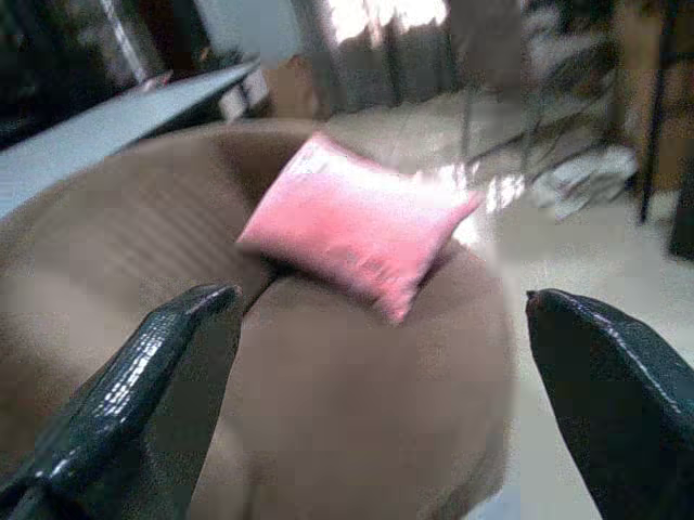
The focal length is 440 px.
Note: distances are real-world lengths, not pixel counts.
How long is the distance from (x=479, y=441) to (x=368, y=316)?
0.857 feet

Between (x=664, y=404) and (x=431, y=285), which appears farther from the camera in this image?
(x=431, y=285)

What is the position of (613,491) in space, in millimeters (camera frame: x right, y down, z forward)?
(42, 37, 71)

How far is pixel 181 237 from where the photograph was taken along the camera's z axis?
0.826 meters

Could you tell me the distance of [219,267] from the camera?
33.93 inches

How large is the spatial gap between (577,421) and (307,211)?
0.743m

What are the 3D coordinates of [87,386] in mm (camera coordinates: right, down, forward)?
(-37, 18, 62)

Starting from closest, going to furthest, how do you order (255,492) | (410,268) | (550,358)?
(550,358) < (255,492) < (410,268)

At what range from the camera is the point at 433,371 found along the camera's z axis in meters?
0.623

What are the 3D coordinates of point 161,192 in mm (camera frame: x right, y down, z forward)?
(-358, -126, 839)

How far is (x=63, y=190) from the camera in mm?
786

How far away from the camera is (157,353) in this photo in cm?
6.8

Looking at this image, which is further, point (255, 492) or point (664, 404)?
point (255, 492)

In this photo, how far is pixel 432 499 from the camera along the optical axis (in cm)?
50.8

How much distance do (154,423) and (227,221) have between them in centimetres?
87.2

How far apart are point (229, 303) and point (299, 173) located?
2.575ft

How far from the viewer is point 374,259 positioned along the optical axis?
0.720 m

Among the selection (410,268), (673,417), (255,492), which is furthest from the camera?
(410,268)

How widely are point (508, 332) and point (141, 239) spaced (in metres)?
0.638

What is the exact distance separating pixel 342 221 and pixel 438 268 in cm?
19.5

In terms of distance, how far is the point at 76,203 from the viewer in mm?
767

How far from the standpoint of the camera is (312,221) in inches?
31.27
